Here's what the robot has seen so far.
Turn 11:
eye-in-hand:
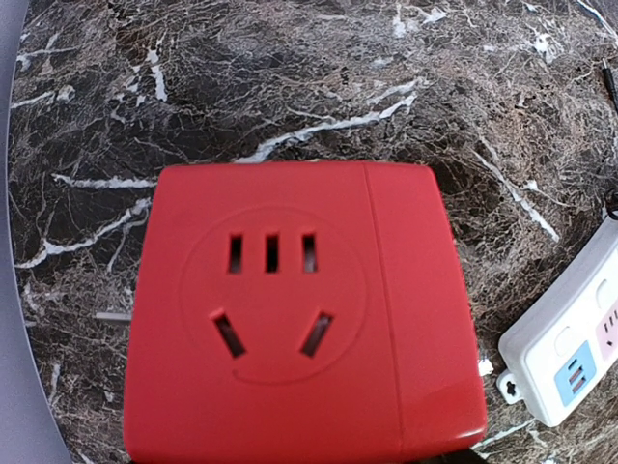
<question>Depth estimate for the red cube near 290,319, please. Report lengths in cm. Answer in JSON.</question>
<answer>{"result_cm": 5.1}</answer>
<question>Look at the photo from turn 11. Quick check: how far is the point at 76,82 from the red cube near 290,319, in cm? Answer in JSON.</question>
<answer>{"result_cm": 22.0}</answer>
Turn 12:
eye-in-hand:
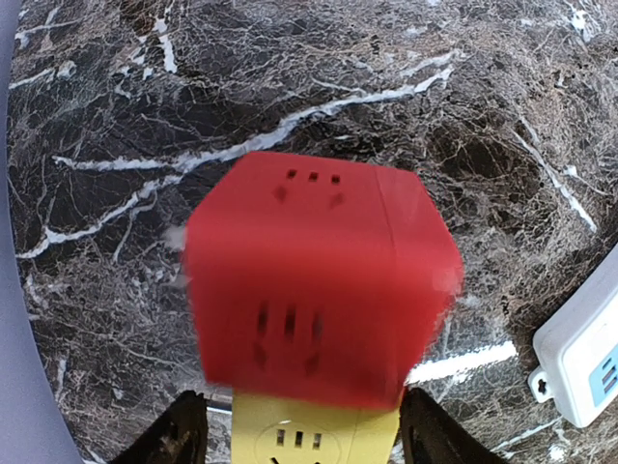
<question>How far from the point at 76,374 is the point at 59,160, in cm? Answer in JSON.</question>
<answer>{"result_cm": 13.3}</answer>
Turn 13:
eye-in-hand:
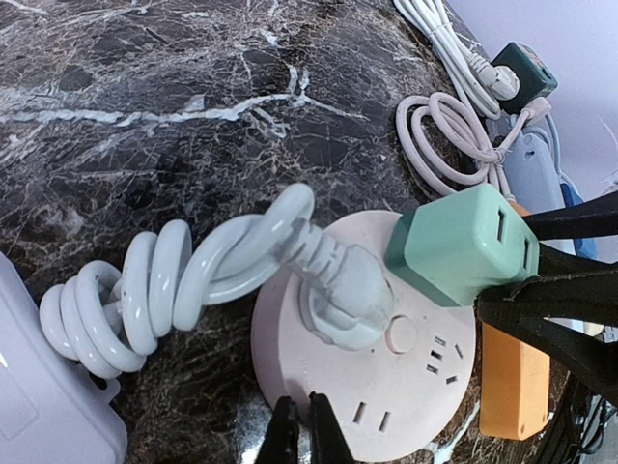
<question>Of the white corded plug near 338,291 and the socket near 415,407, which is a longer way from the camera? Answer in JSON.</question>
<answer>{"result": "socket"}</answer>
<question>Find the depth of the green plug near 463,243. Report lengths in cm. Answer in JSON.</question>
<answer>{"result_cm": 9.1}</answer>
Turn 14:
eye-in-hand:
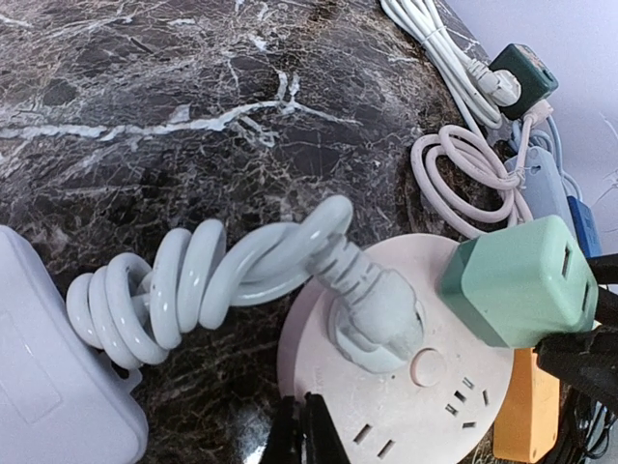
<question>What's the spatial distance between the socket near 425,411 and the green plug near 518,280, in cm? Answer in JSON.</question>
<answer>{"result_cm": 5.9}</answer>
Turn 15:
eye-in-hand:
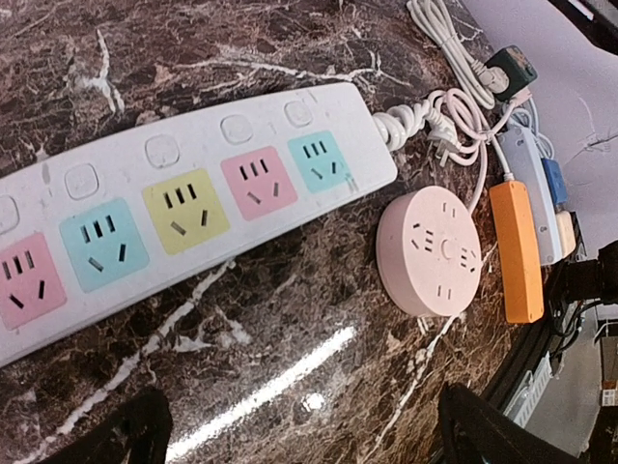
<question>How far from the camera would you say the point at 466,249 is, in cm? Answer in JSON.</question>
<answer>{"result_cm": 24.5}</answer>
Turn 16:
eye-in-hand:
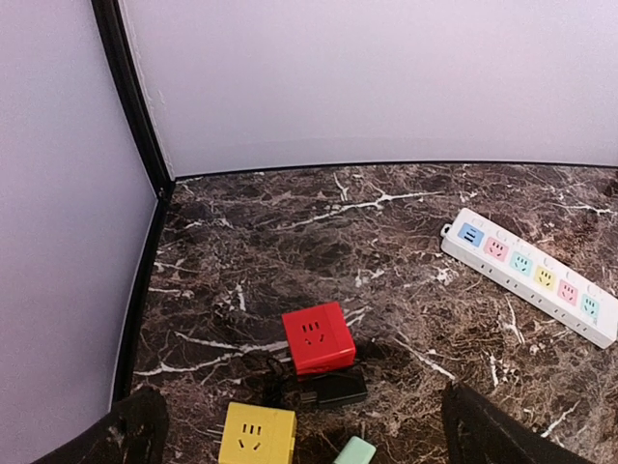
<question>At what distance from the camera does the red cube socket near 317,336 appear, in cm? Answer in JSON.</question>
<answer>{"result_cm": 30.4}</answer>
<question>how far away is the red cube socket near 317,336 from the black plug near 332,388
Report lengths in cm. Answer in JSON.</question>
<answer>{"result_cm": 5.8}</answer>
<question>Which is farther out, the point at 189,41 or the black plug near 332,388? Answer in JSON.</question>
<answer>{"result": "point at 189,41"}</answer>
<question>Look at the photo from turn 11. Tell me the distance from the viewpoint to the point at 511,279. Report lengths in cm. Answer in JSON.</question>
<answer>{"result_cm": 17.1}</answer>
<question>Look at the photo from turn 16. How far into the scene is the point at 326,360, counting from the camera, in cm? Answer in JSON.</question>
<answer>{"result_cm": 29.0}</answer>
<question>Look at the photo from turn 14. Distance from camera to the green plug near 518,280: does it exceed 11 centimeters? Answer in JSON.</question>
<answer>{"result": false}</answer>
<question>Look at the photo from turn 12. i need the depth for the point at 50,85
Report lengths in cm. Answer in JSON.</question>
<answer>{"result_cm": 15.2}</answer>
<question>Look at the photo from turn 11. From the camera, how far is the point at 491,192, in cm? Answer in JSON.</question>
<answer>{"result_cm": 17.1}</answer>
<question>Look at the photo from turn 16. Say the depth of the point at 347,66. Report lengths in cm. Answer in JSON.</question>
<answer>{"result_cm": 46.4}</answer>
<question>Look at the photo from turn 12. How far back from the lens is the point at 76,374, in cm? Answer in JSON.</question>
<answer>{"result_cm": 16.6}</answer>
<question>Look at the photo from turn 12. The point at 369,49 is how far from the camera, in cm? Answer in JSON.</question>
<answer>{"result_cm": 14.5}</answer>
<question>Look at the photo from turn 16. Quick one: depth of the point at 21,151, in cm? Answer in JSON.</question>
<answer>{"result_cm": 23.1}</answer>
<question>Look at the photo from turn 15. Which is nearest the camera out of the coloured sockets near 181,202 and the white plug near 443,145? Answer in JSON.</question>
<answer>{"result": "coloured sockets"}</answer>
